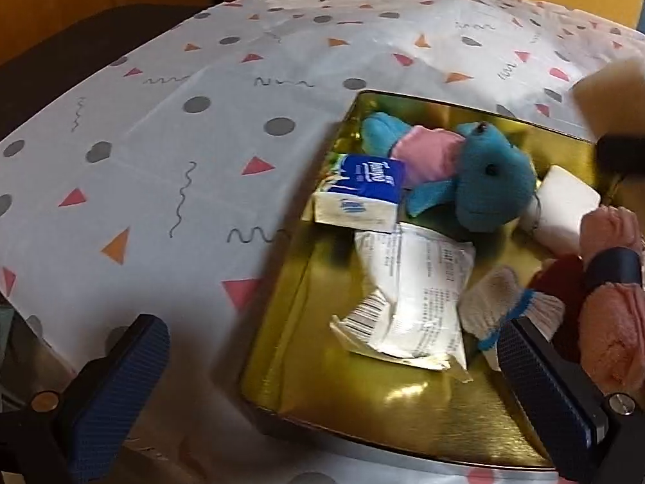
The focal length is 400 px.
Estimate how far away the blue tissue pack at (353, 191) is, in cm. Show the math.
True size ~ 5.3 cm
Opposite edges: (317, 187), (400, 198)
Apparent size = sqrt((400 - 317)**2 + (198 - 187)**2) = 84 px
Depth = focal length * true size / apparent size = 400 * 5.3 / 84 = 25.2 cm
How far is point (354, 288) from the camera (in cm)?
25.4
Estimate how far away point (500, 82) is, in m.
0.46
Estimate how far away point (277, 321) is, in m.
0.21
